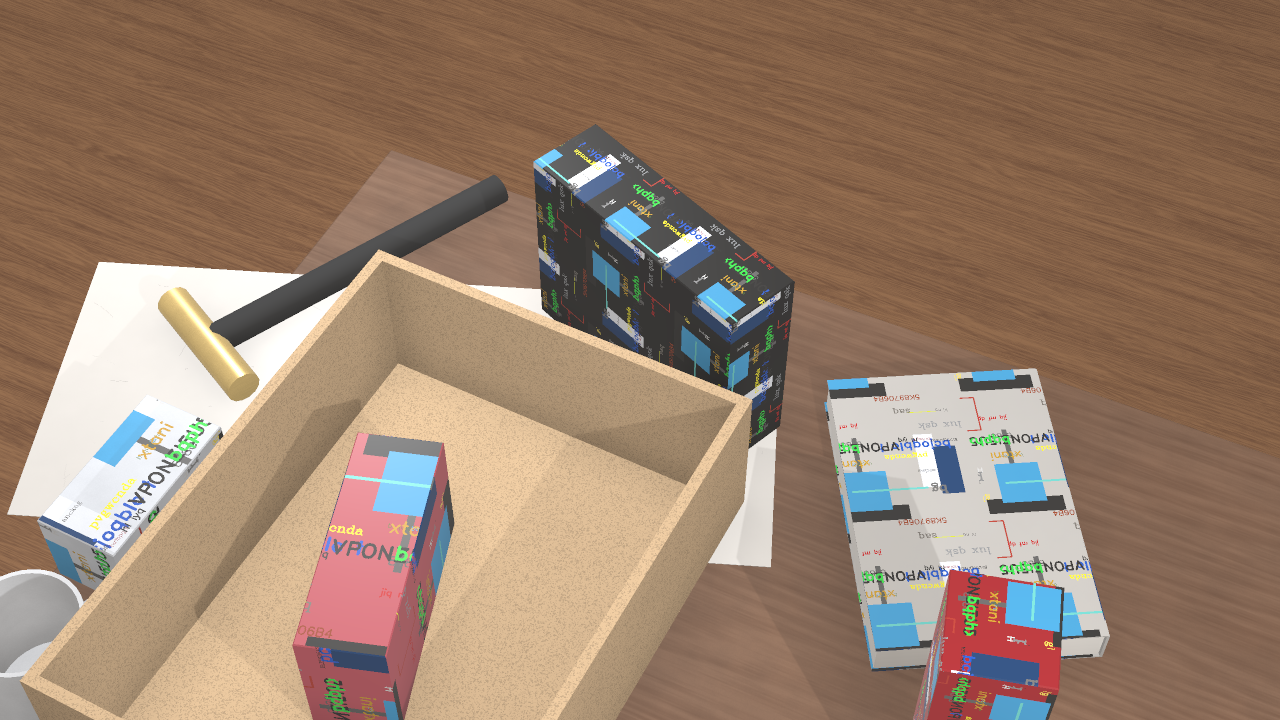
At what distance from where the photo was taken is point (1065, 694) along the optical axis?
1234 millimetres

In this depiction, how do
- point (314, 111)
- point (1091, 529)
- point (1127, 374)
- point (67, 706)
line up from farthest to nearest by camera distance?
point (314, 111)
point (1127, 374)
point (1091, 529)
point (67, 706)

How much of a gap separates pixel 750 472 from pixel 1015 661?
37.2 centimetres

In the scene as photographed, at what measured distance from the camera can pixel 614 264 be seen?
131.1cm

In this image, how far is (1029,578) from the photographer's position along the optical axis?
126.0cm

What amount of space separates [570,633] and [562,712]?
0.169 metres

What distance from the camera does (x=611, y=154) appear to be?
1.328m

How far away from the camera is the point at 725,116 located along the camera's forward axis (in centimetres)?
252.1

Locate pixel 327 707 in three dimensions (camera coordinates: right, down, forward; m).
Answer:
(-0.205, 0.228, 1.198)

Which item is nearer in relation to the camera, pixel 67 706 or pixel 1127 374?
pixel 67 706

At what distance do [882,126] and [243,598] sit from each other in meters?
1.460

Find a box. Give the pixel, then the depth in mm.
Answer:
[376,580], 1170 mm

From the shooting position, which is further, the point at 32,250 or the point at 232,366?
the point at 32,250

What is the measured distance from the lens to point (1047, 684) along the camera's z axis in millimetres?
1001

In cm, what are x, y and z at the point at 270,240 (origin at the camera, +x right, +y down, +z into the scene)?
(-47.9, -15.5, 236.9)

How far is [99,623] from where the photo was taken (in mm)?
1146

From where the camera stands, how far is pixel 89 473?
4.149ft

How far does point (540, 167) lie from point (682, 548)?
0.990 ft
